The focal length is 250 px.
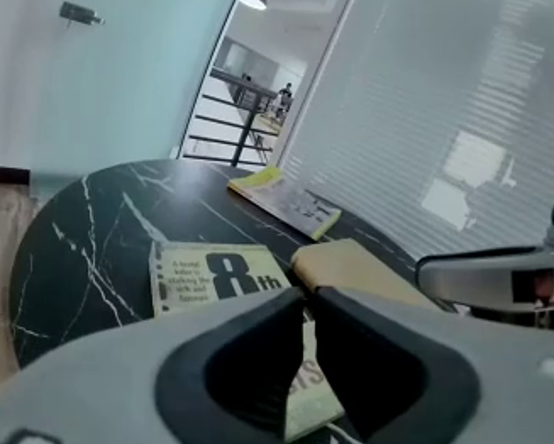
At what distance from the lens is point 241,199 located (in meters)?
0.611

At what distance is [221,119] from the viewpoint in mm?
2053

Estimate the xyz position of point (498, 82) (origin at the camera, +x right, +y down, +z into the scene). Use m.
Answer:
(0.602, -0.358, 0.469)

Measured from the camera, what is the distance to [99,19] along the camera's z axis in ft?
2.998

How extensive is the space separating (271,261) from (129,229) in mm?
221

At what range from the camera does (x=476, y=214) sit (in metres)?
0.578

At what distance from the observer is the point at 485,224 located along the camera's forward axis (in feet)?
1.857

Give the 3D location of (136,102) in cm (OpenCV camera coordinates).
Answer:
(-84.5, -65.9, 131.8)

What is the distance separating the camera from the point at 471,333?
0.207 ft

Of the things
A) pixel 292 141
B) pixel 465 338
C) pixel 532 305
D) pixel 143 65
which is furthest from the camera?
pixel 143 65

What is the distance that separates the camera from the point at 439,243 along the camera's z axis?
2.155 ft

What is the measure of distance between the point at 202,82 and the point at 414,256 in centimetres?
155.8

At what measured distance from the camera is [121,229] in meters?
0.368

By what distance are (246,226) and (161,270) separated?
24.0cm

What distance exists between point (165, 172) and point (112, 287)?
35.7cm

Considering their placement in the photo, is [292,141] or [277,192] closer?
[277,192]

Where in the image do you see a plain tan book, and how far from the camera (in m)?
(354,268), 0.437 m

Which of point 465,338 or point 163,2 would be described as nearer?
point 465,338
